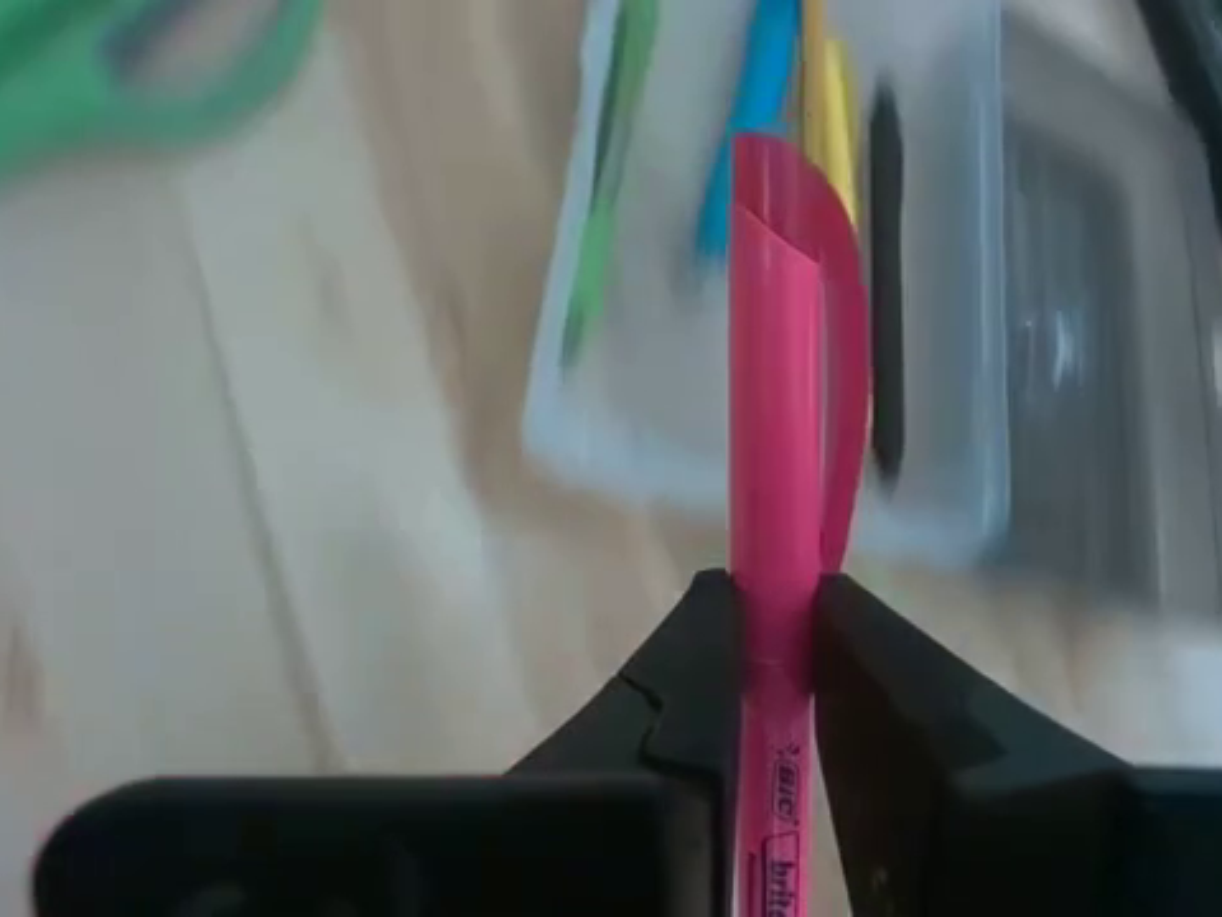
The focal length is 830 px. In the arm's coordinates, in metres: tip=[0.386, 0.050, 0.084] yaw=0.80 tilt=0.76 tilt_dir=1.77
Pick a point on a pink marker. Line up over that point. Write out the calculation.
Pink marker: pixel (775, 383)
Where the gripper would land: (531, 631)
Error right in the picture ≈ -0.010 m (measured in the arm's xy plane; from this camera angle, the point appears right of the landing spot)
Error up in the picture ≈ 0.024 m
Picture right, in the arm's axes = (cos(yaw), sin(yaw)) = (cos(0.80), sin(0.80)) = (0.697, 0.717)
Picture up, in the arm's axes = (-sin(yaw), cos(yaw)) = (-0.717, 0.697)
Move = error right * picture right + error up * picture up = -0.010 * (0.697, 0.717) + 0.024 * (-0.717, 0.697) = (-0.024, 0.010) m
New position = tip + move = (0.386, 0.050) + (-0.024, 0.010) = (0.362, 0.060) m
Distance to move = sqrt((-0.024)^2 + 0.010^2) = 0.026 m
Lined up already (within 0.02 m)? 0.026 >= 0.02, so no
